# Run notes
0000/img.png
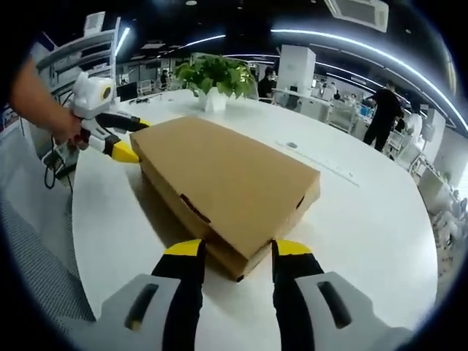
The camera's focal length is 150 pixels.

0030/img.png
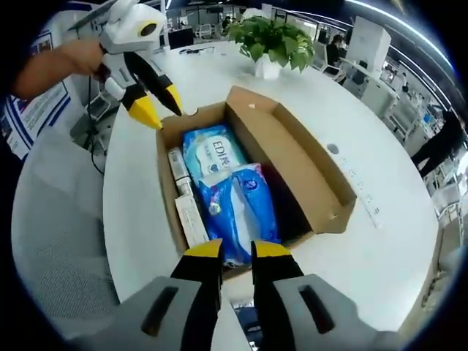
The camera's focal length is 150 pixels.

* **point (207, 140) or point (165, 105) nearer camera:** point (165, 105)
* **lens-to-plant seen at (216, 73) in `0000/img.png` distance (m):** 0.566
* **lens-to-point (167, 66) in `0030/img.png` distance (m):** 0.737
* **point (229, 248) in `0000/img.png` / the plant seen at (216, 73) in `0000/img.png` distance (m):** 0.678
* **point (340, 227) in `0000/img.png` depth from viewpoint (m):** 0.216
